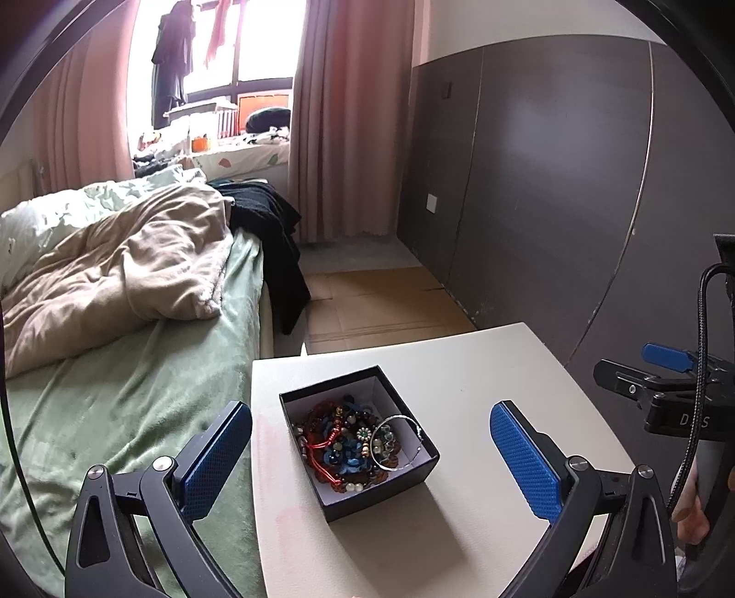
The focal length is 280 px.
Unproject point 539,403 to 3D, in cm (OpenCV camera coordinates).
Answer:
(22.7, 11.1, 31.6)

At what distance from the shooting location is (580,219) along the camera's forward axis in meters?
0.574

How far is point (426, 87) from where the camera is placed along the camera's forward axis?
1.120 meters

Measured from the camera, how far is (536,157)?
2.178 ft

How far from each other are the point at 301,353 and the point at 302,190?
96.8 cm

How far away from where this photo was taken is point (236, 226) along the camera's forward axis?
0.709m

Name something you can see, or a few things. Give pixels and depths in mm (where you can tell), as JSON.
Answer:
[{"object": "floor", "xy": [377, 304], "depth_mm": 1247}, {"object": "black open box", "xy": [381, 497], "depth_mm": 210}, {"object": "white table", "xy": [483, 377], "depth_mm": 353}, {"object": "silver bangle", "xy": [398, 442]}, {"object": "dark panelled wall", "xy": [551, 184], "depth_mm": 641}, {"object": "bed", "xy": [138, 391], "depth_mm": 275}]

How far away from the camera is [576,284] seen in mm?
632

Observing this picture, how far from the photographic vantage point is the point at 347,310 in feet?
3.944

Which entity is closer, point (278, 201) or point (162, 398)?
point (162, 398)

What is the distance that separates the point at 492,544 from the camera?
18.0 centimetres

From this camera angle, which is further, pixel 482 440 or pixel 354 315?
pixel 354 315

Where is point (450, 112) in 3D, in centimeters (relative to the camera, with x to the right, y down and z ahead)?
(37.6, -96.0, 101.2)

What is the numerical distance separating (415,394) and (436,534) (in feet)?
0.554

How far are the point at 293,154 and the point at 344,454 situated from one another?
1.501m

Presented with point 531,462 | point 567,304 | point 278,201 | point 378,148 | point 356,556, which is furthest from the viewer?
point 378,148

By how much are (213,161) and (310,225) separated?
73.2cm

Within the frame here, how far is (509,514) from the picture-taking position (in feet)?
0.671
